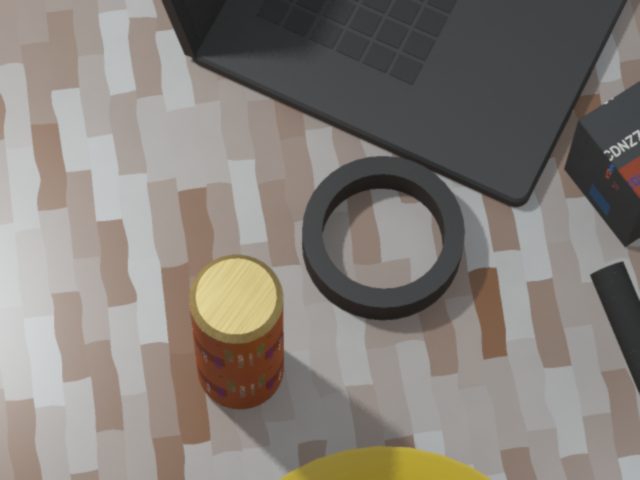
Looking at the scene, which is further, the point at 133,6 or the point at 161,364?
the point at 133,6

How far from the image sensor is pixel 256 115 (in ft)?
4.758

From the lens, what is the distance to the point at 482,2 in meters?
1.468

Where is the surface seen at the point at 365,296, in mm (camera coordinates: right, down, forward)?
(28, 35, 1381)

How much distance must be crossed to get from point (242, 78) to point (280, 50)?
0.031m

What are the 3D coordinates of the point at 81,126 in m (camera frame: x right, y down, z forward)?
(-0.153, -0.073, 1.446)

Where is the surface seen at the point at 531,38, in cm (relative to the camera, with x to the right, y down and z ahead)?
(13.7, -13.0, 145.9)

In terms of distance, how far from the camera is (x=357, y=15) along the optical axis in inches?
57.58

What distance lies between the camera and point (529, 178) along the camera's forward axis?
4.671ft

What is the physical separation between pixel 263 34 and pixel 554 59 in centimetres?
18.8

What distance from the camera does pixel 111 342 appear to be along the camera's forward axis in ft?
4.571

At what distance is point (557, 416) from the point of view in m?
1.380

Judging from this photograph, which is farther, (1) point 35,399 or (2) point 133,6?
(2) point 133,6

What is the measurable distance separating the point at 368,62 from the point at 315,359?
0.200 m

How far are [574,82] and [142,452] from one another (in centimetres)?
36.4

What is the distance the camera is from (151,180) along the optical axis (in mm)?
1433

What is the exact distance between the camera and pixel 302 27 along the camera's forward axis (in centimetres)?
145.9

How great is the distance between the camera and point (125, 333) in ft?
4.579

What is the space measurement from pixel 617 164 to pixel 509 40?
0.143 m

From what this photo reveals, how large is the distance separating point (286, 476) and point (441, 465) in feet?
0.304
